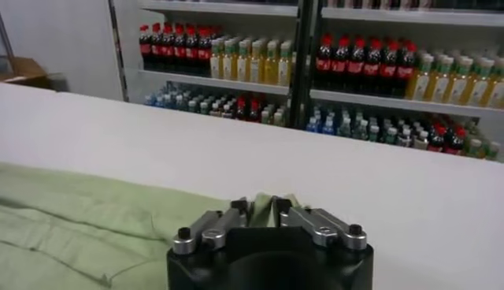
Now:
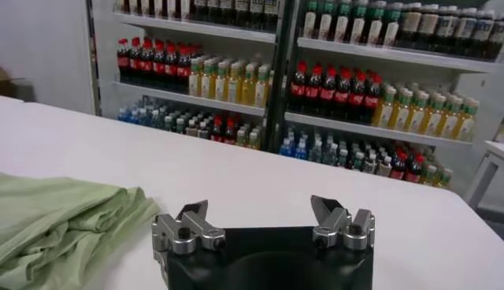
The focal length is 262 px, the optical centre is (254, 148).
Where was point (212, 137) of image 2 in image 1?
[236, 119]
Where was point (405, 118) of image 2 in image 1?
[445, 88]
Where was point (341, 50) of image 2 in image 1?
[370, 18]
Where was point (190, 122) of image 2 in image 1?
[214, 105]
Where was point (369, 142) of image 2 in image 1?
[402, 117]
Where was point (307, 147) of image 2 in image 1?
[334, 125]
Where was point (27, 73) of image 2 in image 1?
[60, 68]
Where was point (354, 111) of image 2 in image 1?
[386, 84]
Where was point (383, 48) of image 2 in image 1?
[419, 11]
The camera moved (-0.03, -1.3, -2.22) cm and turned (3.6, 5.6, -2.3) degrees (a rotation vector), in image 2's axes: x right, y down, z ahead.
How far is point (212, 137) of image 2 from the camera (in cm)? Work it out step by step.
Match in image 1: (236, 119)
Lens distortion: small
With the camera's turn undone = (236, 119) rotated by (-3.6, -5.6, 2.3) degrees = (211, 134)
Shift in y = 134 - 137 = -3 px, too small to triangulate
Estimated depth ≈ 146.2 cm
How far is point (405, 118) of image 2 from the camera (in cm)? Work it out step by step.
Match in image 1: (445, 88)
Lens distortion: small
With the camera's turn undone = (445, 88) rotated by (-3.6, -5.6, 2.3) degrees = (408, 115)
Shift in x = 408 - 405 = 3 px, too small to triangulate
Estimated depth ≈ 124.7 cm
